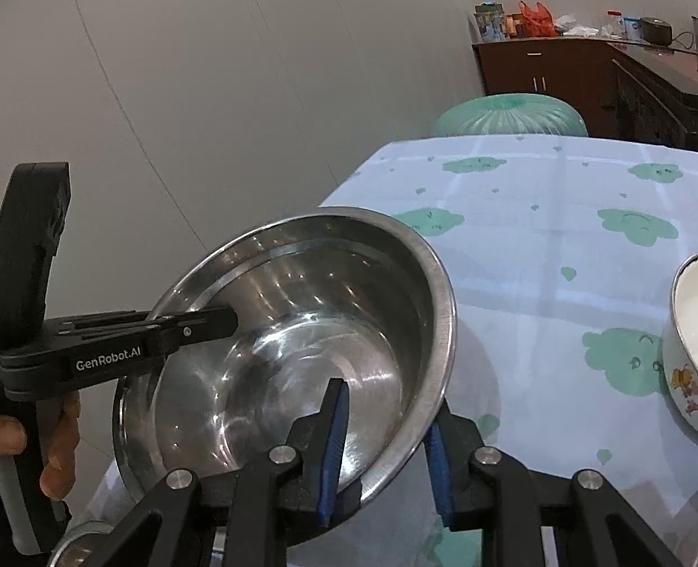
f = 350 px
**between point (431,119) and point (266,186) which is further from camera**
Point (431,119).

**Checking: how far is point (622,89) from point (431,119), in inches?**
31.9 in.

**From the camera, how far is point (622,89), in inches?**
31.8 in.

**depth from camera for point (491,88)
(in inches)**
78.3 in.

